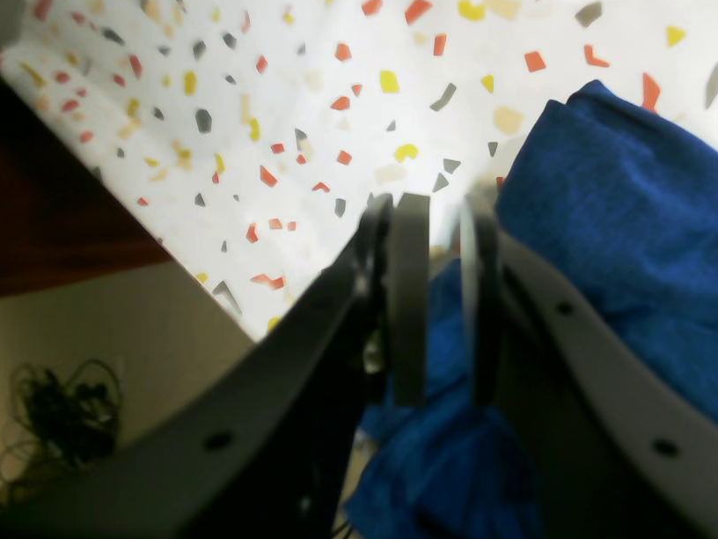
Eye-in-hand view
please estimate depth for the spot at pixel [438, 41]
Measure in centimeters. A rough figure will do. ~21 centimeters.
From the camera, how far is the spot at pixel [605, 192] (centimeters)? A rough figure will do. ~17 centimeters.
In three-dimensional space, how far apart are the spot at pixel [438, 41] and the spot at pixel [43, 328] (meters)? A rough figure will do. ~2.27 meters.
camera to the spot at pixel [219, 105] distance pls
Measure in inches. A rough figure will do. ~12 inches.
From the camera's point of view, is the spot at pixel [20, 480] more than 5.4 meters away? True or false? False.
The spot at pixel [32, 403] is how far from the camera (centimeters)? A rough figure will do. ~225 centimeters.
